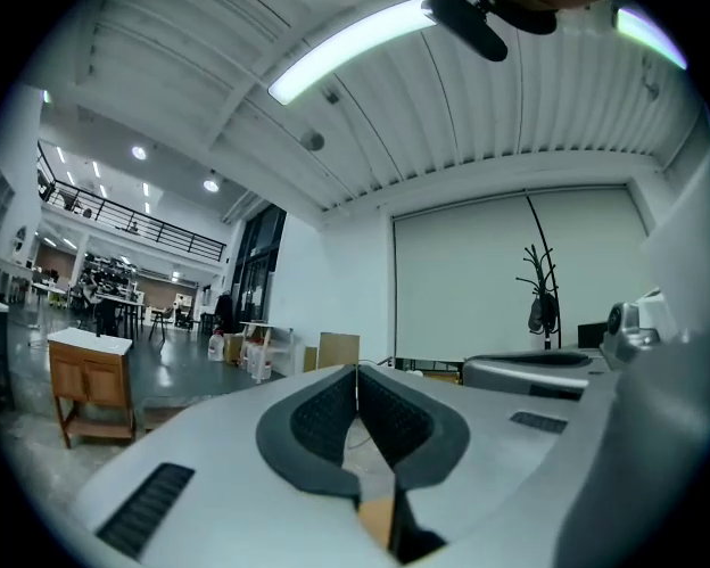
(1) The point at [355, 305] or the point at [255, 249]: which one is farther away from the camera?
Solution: the point at [255, 249]
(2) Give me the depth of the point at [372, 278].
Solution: 2.1 m
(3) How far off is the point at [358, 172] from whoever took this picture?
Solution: 2.0 m
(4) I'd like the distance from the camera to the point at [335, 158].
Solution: 1.8 m
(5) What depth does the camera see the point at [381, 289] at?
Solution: 2.0 m
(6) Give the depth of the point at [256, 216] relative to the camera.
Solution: 5.4 m
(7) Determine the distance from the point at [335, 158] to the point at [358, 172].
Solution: 0.4 m
